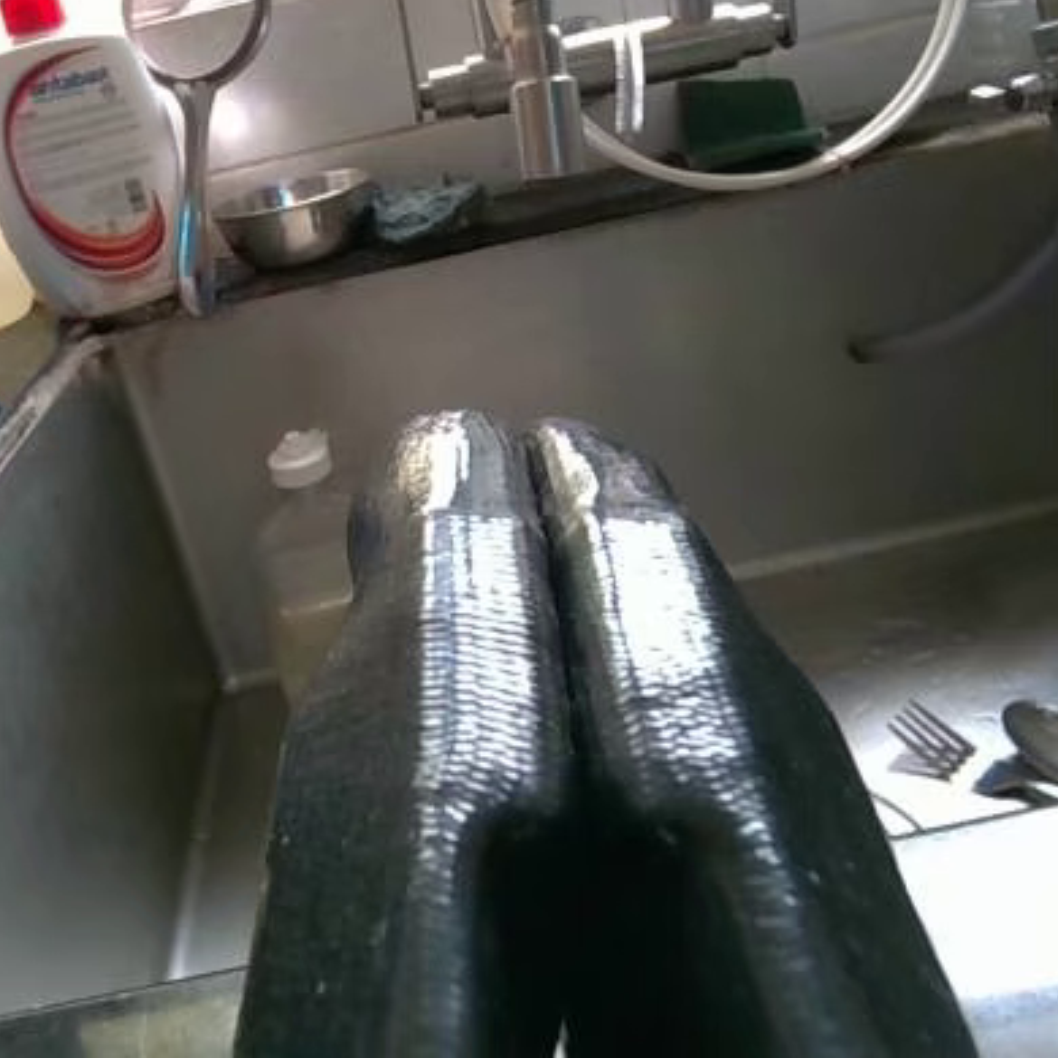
To centre the steel bowl @ <286, 223> in the shot, which way should the camera pan, left or right?
Answer:
Left.
If the robot was trying to centre the steel bowl @ <286, 223>, did its aim overshoot to the left?
Answer:
No.
If a hand at the photo's centre retreats from the small bottle @ <305, 562>, does it go right or left?
Answer:
Right.
